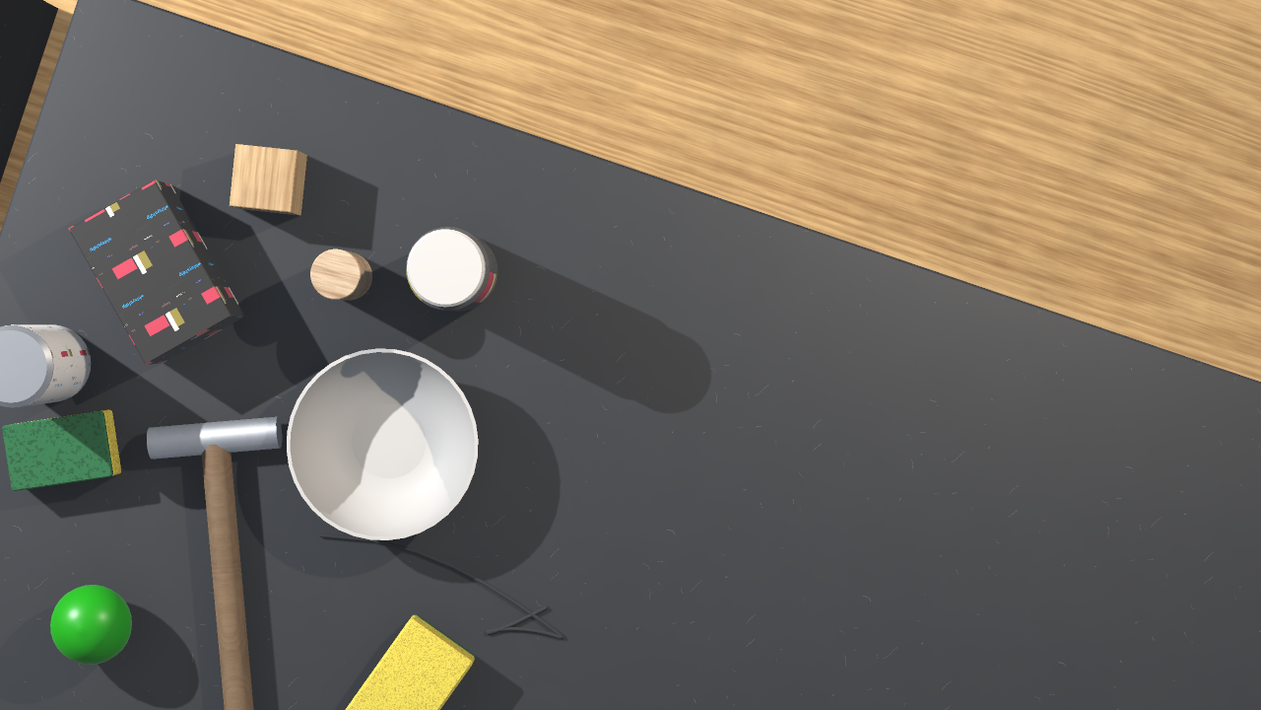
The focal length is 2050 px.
Depth to the can near (40, 364), please.
A) 2.49 m B) 1.64 m
B)

What distance is the sponge near (61, 450) from the camera at?
A) 0.50 m B) 0.76 m C) 1.15 m D) 1.73 m
D)

Looking at this photo, what's the depth of the cylinder near (341, 275)?
A) 1.03 m B) 1.69 m
B)

Which one is more distant from the lens: the jar near (451, 269) or the point at (6, 171)?
A) the point at (6, 171) B) the jar near (451, 269)
A)

Identify whichever of the point at (536, 120) and the point at (616, 603) lies farther from the camera.
A) the point at (536, 120) B) the point at (616, 603)
A)

